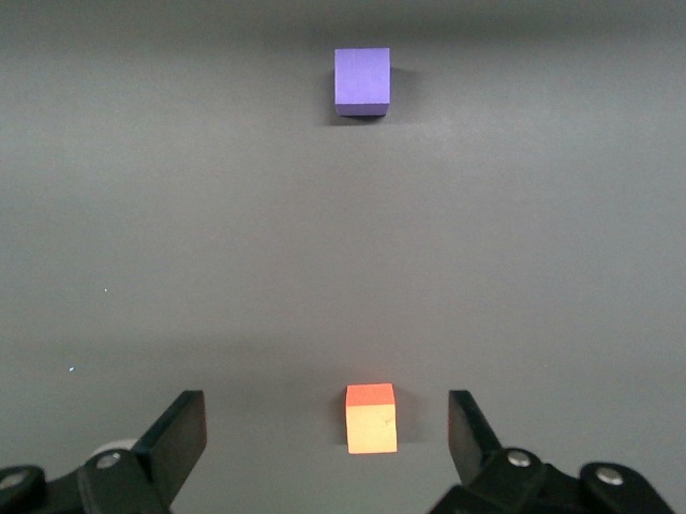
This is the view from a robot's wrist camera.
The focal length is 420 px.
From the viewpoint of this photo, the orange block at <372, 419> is five hundred thirteen millimetres away.
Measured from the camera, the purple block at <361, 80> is four hundred sixty-four millimetres away.
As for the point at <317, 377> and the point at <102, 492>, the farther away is the point at <317, 377>.
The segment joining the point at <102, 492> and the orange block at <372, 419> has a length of four hundred fifty-two millimetres.
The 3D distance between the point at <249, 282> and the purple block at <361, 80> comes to two hundred eighty-seven millimetres.
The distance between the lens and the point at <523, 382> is five hundred fifty-six millimetres.
